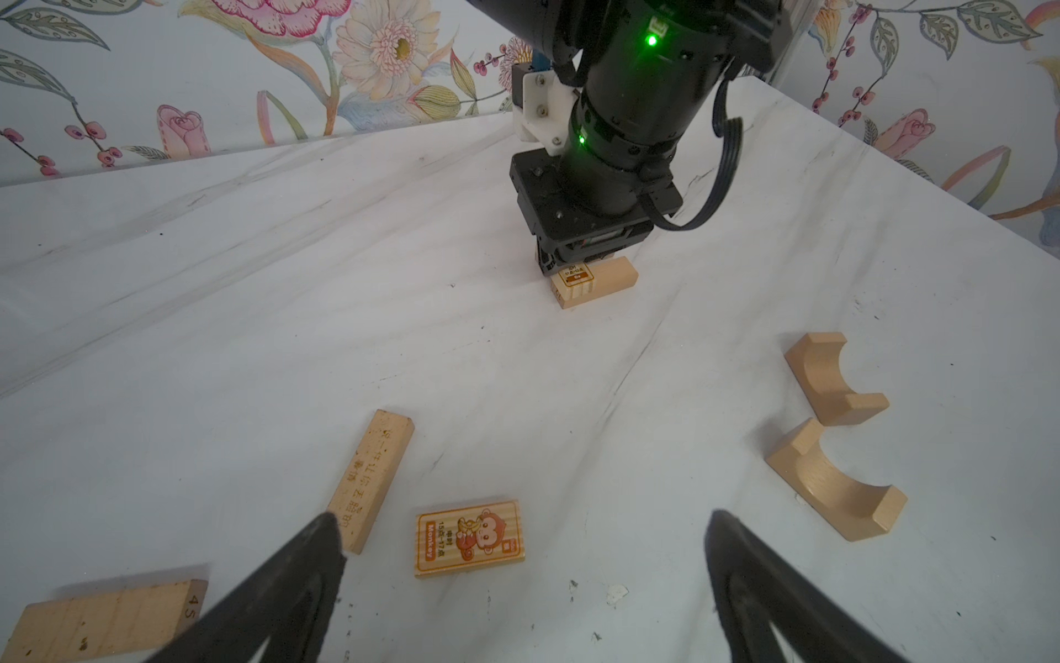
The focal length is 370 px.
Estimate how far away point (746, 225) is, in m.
0.406
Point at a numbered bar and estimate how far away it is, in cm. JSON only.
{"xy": [104, 623], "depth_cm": 18.1}
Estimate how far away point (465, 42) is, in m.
0.506
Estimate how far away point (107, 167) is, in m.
0.449
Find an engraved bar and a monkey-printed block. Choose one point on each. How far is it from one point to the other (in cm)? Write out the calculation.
Engraved bar: at (371, 479), depth: about 22.5 cm
Monkey-printed block: at (470, 542), depth: about 20.8 cm
Difference across the image: about 6.7 cm
Depth difference = 22.5 - 20.8 = 1.7 cm
Total distance = sqrt(difference across the image^2 + depth difference^2) = sqrt(6.7^2 + 1.7^2) = 6.9 cm
